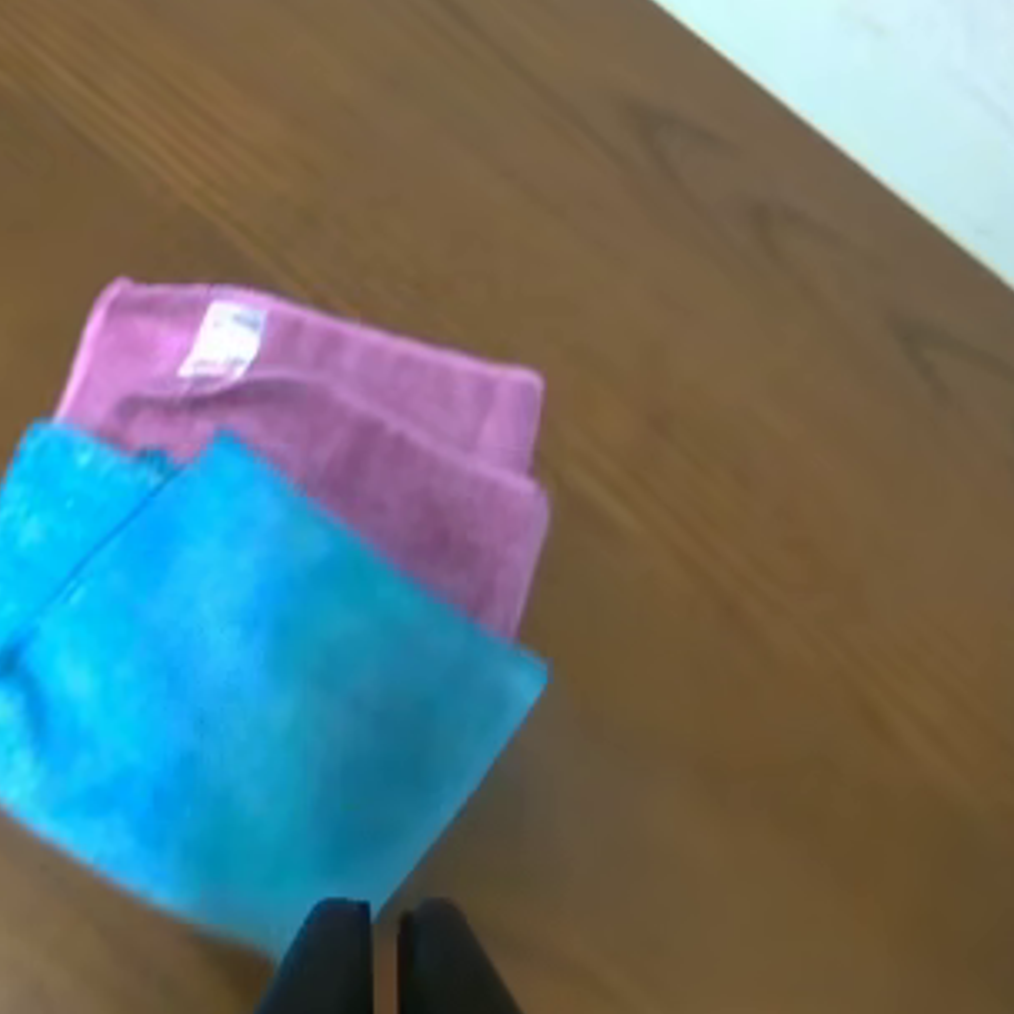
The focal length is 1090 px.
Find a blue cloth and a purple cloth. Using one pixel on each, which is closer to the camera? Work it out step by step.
Blue cloth: at (201, 692), depth: about 32.6 cm
Purple cloth: at (395, 425), depth: about 38.4 cm
Comparison: 32.6 < 38.4
Closer to the camera: blue cloth
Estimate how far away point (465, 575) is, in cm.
37.4
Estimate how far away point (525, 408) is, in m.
0.395
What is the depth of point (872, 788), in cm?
48.5
